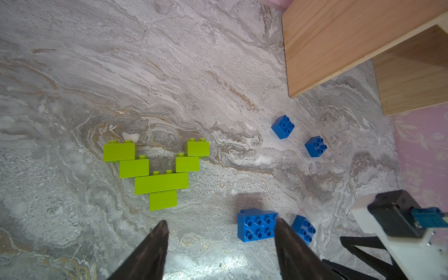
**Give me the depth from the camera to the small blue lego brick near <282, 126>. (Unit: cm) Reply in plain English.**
30.1 cm.

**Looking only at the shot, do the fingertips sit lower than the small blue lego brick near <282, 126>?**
Yes.

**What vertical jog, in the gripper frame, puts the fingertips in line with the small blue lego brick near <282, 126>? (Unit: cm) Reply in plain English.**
The up/down offset of the small blue lego brick near <282, 126> from the tool axis, in gripper coordinates, is 3.1 cm down.

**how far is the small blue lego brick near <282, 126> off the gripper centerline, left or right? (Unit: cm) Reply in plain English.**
11.5 cm to the right, roughly.

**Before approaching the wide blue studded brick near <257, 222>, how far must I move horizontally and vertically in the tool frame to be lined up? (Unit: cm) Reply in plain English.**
You'd move 5.1 cm to the right and 12.0 cm down.

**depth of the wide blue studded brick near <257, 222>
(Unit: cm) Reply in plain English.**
Maybe 23.0 cm.

